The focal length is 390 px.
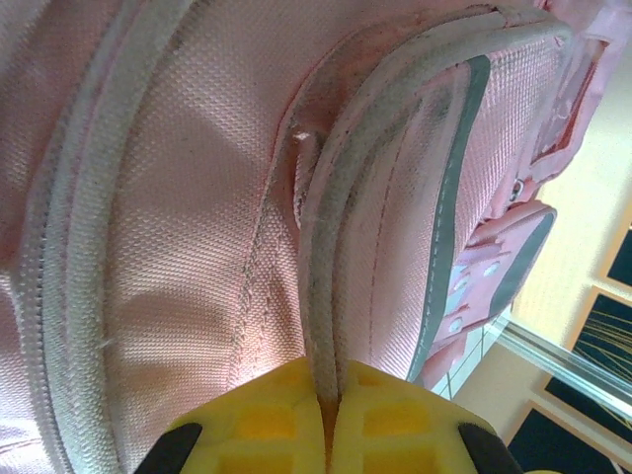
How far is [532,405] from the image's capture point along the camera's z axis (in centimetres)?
73.3

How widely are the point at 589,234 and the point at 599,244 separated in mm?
19

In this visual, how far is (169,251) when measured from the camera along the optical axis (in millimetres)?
90

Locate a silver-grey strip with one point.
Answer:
[449, 197]

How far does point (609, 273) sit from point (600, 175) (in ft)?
0.56

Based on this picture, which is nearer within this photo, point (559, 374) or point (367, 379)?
point (367, 379)

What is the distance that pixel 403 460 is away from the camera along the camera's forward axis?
6.3 cm

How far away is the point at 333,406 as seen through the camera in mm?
83

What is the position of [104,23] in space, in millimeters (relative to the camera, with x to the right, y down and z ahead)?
(-37, -38, 68)

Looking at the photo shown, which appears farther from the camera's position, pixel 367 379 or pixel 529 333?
pixel 529 333

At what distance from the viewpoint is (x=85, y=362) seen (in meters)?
0.08

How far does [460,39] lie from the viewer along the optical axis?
3.95 inches

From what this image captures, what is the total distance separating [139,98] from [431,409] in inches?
3.13

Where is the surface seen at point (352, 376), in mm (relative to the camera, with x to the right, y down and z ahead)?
(8, 29, 83)

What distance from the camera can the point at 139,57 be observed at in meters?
0.07

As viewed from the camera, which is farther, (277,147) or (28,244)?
(277,147)

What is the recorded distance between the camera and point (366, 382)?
0.270 feet
